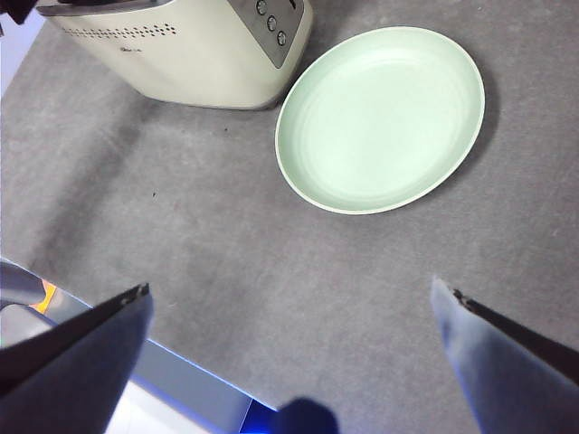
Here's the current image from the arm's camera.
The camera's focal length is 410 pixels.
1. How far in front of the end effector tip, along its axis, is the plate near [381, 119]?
About 27.8 cm.
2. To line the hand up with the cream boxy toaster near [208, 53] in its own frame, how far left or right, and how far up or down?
Go 8.1 cm left and 7.5 cm up.
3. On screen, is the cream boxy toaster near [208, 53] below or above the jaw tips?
In the photo, the cream boxy toaster near [208, 53] is above the jaw tips.
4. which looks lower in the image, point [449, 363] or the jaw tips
Point [449, 363] is lower in the image.
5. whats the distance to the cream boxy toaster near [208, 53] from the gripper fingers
Roughly 31.4 cm.
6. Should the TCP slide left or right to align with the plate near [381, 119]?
My answer: right.
